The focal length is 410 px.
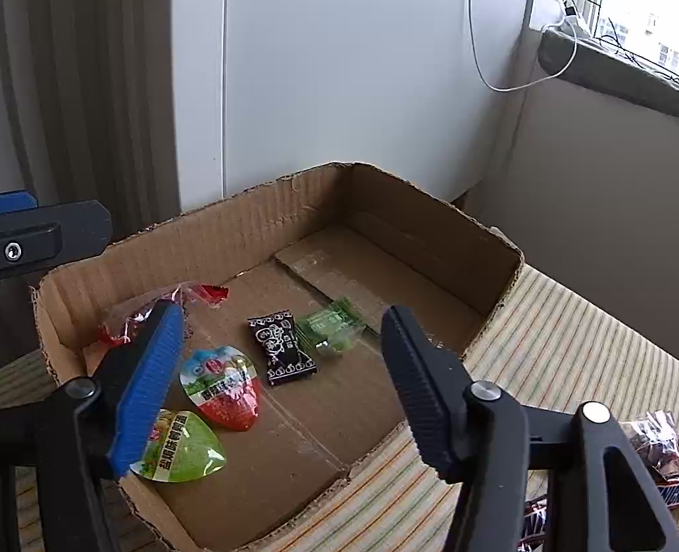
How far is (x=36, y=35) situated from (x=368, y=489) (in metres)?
0.374

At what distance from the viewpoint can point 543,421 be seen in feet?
0.254

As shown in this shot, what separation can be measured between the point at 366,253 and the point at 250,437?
176 mm

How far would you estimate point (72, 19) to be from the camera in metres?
0.213

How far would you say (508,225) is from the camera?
0.775 m

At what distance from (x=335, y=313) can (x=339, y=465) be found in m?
0.104

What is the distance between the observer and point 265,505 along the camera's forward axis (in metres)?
0.169

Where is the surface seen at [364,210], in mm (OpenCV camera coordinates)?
(21, -53, 332)

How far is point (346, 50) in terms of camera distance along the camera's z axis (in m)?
0.292

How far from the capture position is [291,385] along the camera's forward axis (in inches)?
8.92

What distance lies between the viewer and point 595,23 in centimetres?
95.1

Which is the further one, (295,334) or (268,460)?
(295,334)

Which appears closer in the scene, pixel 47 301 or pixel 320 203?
pixel 47 301

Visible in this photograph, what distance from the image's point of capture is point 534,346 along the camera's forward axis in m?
0.280

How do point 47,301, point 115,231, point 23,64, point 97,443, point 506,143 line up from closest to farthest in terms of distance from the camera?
point 97,443 → point 47,301 → point 23,64 → point 115,231 → point 506,143

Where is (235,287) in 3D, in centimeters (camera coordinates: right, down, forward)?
(-7.2, 0.9, 27.7)

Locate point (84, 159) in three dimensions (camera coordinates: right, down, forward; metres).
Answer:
(-0.223, -0.097, 0.295)

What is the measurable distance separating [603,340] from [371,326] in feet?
0.666

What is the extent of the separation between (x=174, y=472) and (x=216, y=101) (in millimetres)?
208

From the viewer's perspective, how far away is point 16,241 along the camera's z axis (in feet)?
0.267

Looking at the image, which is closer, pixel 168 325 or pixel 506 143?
pixel 168 325

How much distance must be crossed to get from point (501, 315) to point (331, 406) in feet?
0.514

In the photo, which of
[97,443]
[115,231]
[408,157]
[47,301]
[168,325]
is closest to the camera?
[97,443]
